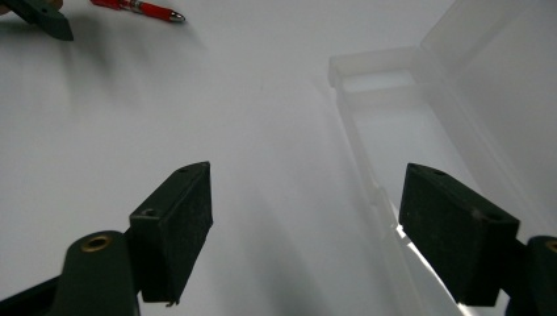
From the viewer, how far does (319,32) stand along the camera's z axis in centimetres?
27.1

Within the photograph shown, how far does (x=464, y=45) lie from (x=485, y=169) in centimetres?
12.8

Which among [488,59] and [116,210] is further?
[488,59]

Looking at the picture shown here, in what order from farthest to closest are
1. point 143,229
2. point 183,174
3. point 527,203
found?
1. point 527,203
2. point 183,174
3. point 143,229

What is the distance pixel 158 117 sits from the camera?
22.1 centimetres

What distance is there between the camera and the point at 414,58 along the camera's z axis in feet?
0.79

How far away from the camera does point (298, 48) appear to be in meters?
0.26

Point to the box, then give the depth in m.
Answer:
(421, 132), 0.199 m

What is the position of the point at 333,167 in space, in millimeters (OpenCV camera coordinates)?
(36, 7, 186)

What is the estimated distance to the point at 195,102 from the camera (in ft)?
0.75

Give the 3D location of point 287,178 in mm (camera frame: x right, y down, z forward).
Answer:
(6, 13, 184)

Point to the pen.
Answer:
(141, 9)

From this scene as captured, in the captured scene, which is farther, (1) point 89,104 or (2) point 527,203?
(1) point 89,104

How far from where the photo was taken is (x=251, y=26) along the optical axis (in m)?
0.28

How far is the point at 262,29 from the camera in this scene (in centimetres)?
28.0

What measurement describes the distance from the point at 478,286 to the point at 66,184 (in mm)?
228

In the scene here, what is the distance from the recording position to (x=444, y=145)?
0.19 meters

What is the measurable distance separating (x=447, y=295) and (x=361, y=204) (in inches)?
2.39

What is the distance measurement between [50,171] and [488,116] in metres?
0.31
